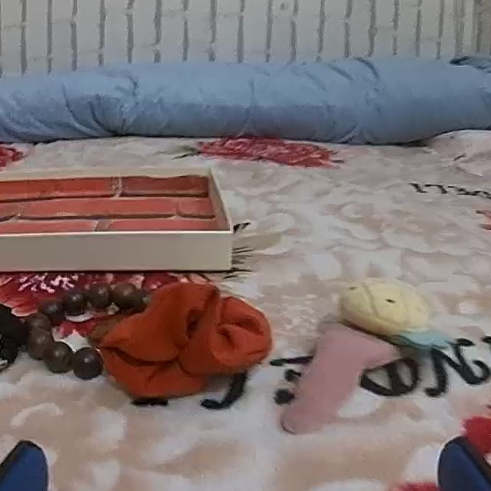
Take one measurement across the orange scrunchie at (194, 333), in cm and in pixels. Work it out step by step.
True span ≈ 8.3 cm
Edges: (109, 373), (251, 305)
Span in pixels = √((251 − 109)² + (373 − 305)²) = 157 px
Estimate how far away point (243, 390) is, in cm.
26.0
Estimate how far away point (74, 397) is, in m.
0.242
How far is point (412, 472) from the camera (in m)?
0.200
